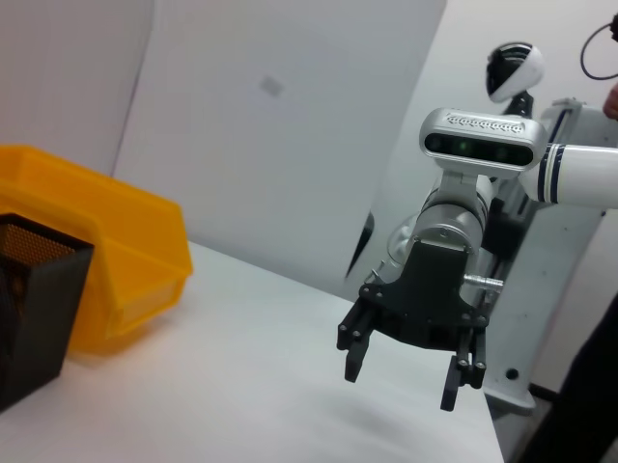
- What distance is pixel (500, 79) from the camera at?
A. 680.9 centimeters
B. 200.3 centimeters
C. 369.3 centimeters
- B
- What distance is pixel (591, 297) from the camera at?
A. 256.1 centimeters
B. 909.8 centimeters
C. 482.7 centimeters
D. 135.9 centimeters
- A
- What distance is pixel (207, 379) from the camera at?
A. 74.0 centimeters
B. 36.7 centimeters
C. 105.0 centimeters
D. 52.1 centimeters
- D
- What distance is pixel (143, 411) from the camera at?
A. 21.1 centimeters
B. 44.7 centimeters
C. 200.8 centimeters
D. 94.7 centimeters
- B
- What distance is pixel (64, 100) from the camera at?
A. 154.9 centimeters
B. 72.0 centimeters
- B
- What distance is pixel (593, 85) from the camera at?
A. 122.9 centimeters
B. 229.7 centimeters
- B
